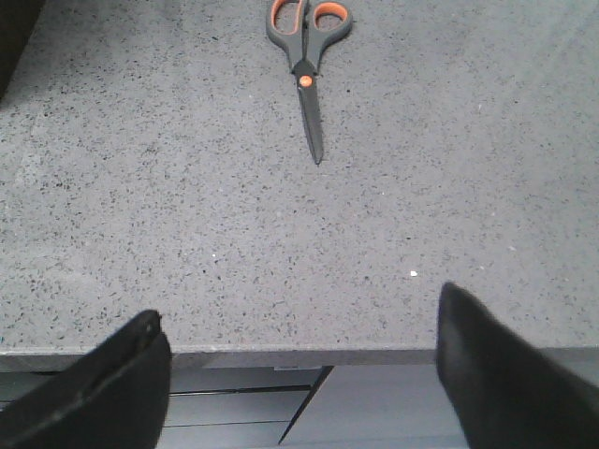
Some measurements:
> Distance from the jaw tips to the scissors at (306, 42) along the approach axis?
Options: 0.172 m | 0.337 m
0.337 m
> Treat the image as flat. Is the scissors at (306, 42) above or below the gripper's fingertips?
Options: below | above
above
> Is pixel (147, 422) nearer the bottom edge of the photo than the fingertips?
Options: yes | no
yes
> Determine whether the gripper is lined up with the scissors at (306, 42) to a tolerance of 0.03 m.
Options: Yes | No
No
